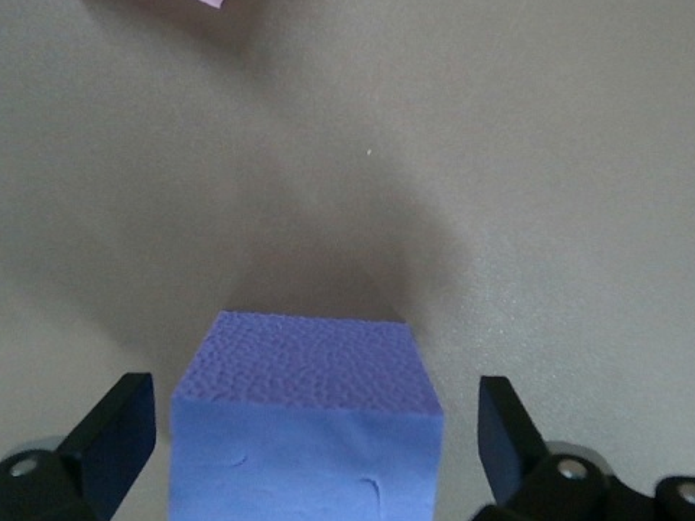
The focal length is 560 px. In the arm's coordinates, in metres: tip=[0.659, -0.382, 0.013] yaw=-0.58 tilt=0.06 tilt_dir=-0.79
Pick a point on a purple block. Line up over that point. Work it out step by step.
Purple block: pixel (307, 420)
Going straight down, the gripper lands at: (316, 408)
Gap right in the image ≈ -0.002 m
Gap up in the image ≈ 0.019 m (as if seen from straight overhead; perspective puts the point's pixel below the landing spot)
Image right, in the arm's axes = (cos(yaw), sin(yaw)) = (cos(-0.58), sin(-0.58)) = (0.836, -0.548)
Image up, in the arm's axes = (-sin(yaw), cos(yaw)) = (0.548, 0.836)
Move = gap right * image right + gap up * image up = -0.002 * (0.836, -0.548) + 0.019 * (0.548, 0.836) = (0.009, 0.017) m
Goal = tip + move = (0.659, -0.382) + (0.009, 0.017) = (0.668, -0.365) m
Length of the move = sqrt(0.009^2 + 0.017^2) = 0.019 m
Lined up before moving (within 0.02 m)? 0.019 < 0.02, so yes
